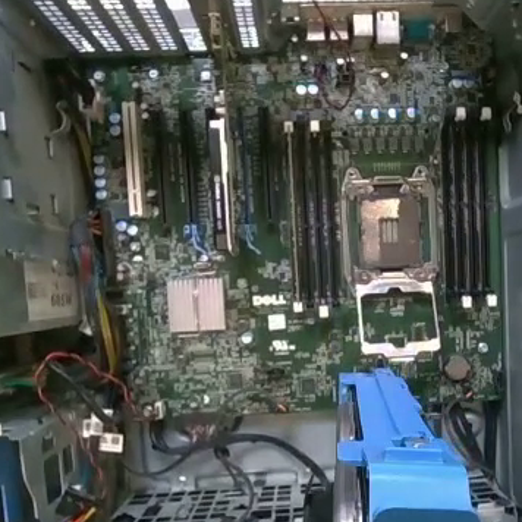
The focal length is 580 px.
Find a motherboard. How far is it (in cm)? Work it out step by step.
Pixel: (296, 198)
Edge pixels: (112, 237), (497, 213)
Size in the image = sqrt((497 - 112)**2 + (237 - 213)**2) = 386 px
Actual size ~ 30.6 cm
Depth = focal length * actual size / size in the image = 580 * 30.6 / 386 = 46.0 cm
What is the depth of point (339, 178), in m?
0.46
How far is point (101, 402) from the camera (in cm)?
41.9
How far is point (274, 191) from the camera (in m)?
0.45
